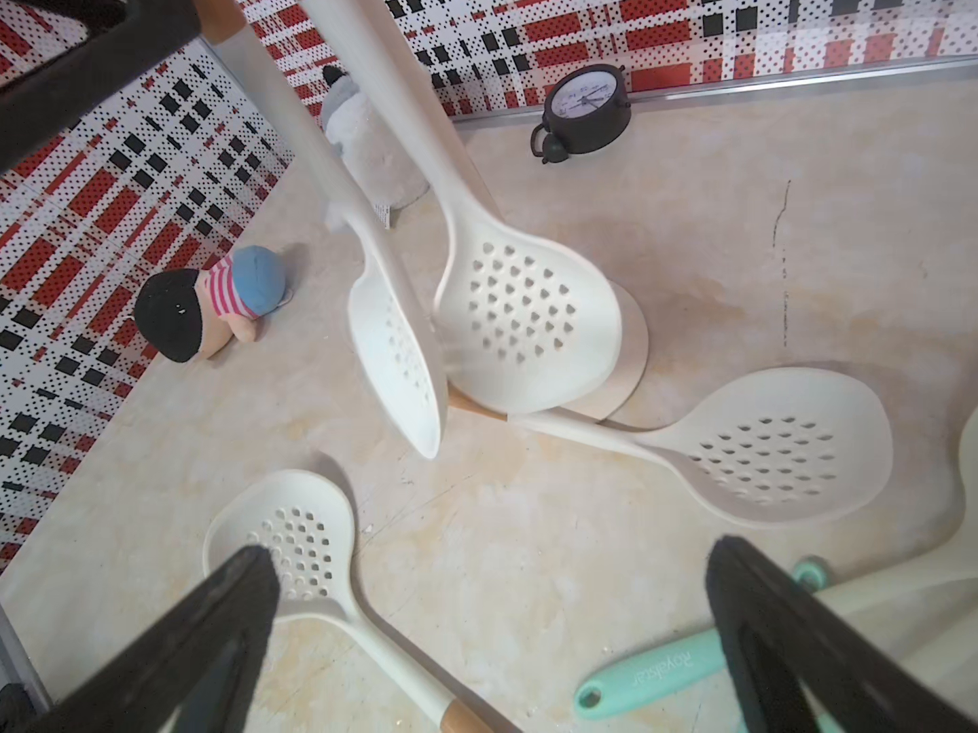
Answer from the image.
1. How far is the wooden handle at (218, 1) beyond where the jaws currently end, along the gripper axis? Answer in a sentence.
Only counting the approach direction, the wooden handle at (218, 1) is forward of the fingertip plane by 101 millimeters.
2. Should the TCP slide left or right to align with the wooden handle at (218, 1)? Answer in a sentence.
With the gripper as reference, the wooden handle at (218, 1) sits to the left.
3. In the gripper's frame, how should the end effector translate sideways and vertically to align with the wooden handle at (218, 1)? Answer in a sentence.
It's 83 millimeters left and 107 millimeters up in the gripper's frame.
